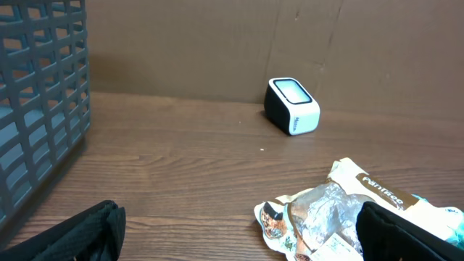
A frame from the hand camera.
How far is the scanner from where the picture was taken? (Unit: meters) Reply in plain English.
The depth at the scanner is 0.494 m.

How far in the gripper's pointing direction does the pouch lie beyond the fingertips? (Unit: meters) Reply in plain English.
The approach depth from the fingertips to the pouch is about 0.139 m.

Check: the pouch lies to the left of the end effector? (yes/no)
No

